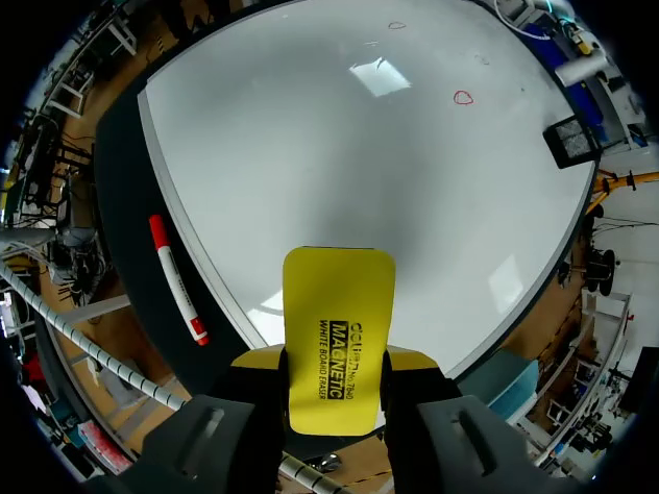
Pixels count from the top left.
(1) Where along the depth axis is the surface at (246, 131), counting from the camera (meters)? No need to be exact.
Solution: 0.18 m
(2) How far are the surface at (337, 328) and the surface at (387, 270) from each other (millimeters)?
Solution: 31 mm
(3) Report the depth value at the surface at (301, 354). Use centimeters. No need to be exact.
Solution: 9 cm
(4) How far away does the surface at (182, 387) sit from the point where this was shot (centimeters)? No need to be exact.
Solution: 19 cm
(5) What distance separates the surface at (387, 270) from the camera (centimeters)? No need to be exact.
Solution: 9 cm
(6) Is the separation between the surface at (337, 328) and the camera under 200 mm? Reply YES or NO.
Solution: YES
